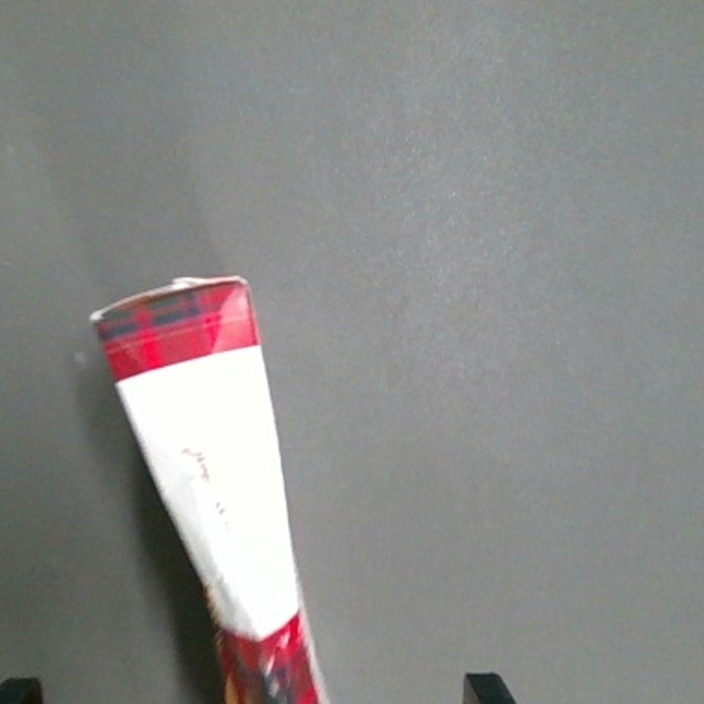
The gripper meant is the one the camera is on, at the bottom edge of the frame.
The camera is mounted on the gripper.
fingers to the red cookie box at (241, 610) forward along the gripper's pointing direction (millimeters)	27
